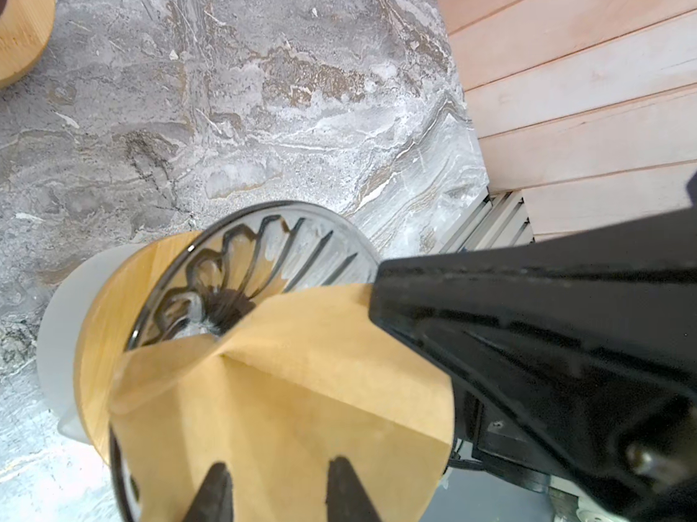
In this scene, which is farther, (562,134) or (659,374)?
(562,134)

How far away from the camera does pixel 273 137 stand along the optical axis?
0.31 meters

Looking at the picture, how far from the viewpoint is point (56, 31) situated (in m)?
0.20

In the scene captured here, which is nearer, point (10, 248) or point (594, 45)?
point (10, 248)

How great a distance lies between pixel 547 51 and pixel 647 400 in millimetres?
511

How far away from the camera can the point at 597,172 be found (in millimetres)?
561

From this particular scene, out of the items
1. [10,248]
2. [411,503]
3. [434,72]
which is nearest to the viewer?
[411,503]

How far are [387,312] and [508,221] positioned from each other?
1.710ft

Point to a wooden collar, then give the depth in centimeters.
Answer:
(108, 338), 13.8 centimeters

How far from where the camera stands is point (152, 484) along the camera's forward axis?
0.09 meters

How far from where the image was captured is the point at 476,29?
21.32 inches

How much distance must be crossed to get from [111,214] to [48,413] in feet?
0.35

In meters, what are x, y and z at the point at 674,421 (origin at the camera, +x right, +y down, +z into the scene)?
(0.068, 0.032, 0.103)

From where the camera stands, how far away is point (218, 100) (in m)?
0.28

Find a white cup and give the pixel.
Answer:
(60, 331)

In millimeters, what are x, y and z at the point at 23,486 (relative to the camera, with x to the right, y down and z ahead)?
(-167, 109, 192)

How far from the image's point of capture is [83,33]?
21.1 cm

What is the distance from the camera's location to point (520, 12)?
1.671 feet

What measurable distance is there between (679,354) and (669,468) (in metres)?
0.04
